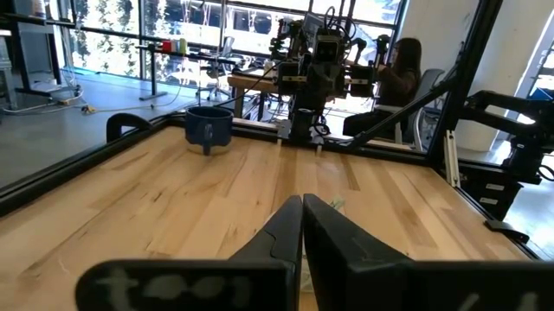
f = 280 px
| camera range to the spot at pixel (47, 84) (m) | 3.994 |
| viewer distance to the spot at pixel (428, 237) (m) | 0.439 |
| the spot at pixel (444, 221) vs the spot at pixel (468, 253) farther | spot at pixel (444, 221) |
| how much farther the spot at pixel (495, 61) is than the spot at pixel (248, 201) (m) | 3.315 |
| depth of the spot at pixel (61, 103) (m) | 3.717 |
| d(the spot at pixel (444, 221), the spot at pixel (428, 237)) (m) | 0.078 |
